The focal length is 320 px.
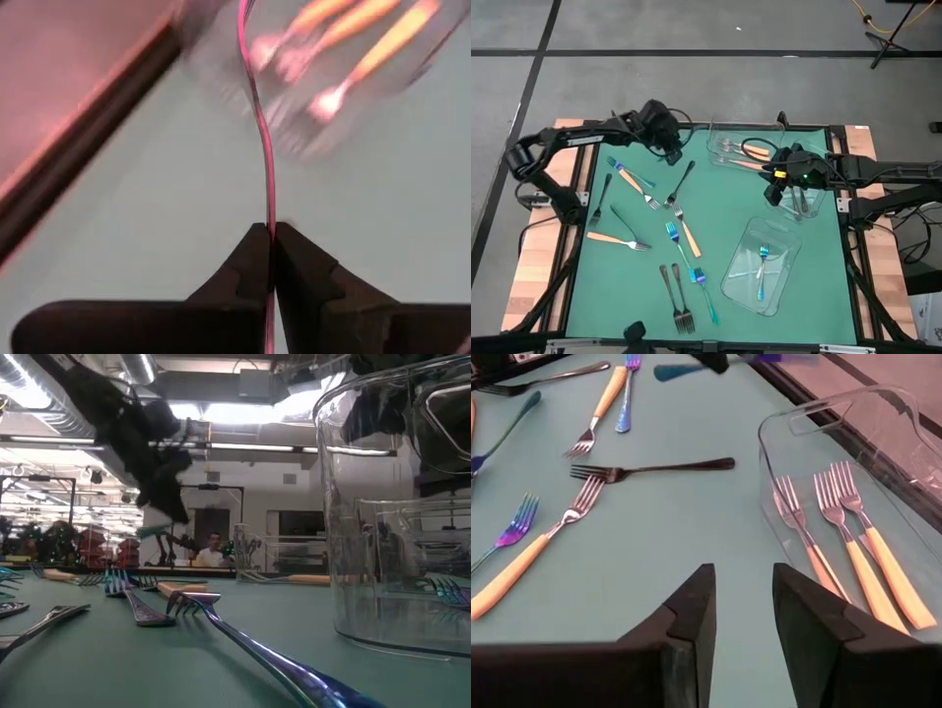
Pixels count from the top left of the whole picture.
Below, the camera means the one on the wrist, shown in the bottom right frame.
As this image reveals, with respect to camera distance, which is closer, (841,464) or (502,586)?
(502,586)

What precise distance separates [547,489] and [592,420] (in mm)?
129

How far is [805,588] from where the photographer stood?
0.084 m

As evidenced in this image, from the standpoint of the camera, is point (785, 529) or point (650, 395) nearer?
point (785, 529)

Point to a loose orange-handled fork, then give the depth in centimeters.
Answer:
(525, 563), 34.7 centimeters

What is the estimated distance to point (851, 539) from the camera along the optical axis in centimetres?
35.1

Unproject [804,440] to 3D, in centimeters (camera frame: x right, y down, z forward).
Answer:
(13.3, -12.2, 43.4)

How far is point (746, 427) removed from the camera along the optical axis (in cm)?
45.5

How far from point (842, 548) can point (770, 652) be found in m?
0.139

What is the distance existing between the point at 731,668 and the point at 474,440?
0.473 meters

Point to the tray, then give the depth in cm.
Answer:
[865, 551], 34.7 cm

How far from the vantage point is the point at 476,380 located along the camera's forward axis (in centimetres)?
51.1

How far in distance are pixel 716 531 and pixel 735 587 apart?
0.071 meters

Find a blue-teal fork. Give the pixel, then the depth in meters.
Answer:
(489,450), 0.439 meters

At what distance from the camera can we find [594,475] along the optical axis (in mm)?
415

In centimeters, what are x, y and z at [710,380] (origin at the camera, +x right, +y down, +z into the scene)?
(0.6, -24.3, 51.3)

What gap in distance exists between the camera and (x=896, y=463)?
15.56 inches

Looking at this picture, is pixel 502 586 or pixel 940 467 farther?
pixel 940 467

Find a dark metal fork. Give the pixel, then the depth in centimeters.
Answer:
(712,464), 42.0 centimeters

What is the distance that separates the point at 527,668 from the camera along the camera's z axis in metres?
0.035

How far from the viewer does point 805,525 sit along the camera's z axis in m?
0.365
